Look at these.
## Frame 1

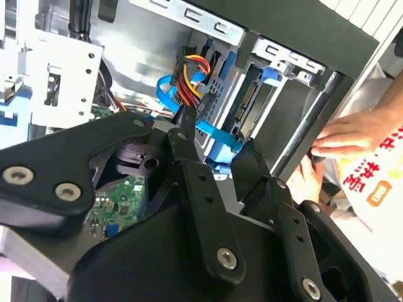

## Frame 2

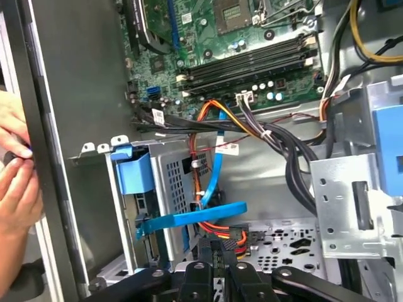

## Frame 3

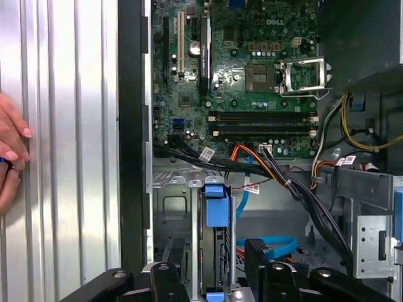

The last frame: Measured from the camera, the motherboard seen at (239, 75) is fifteen inches away.
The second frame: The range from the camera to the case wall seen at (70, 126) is nine inches.
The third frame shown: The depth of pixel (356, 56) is twelve inches.
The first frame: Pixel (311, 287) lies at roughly three inches from the camera.
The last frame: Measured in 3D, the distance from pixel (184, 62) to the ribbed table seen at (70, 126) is eight inches.
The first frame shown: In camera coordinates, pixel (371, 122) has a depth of nineteen inches.
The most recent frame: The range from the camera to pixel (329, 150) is fifteen inches.
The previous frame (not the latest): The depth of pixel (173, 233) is eight inches.
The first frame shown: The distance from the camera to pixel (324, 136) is nineteen inches.
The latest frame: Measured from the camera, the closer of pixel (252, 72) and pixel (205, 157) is pixel (205, 157).
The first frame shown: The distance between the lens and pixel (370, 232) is twenty-seven inches.
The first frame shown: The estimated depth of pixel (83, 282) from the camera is two inches.
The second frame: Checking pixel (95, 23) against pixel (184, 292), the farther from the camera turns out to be pixel (95, 23).
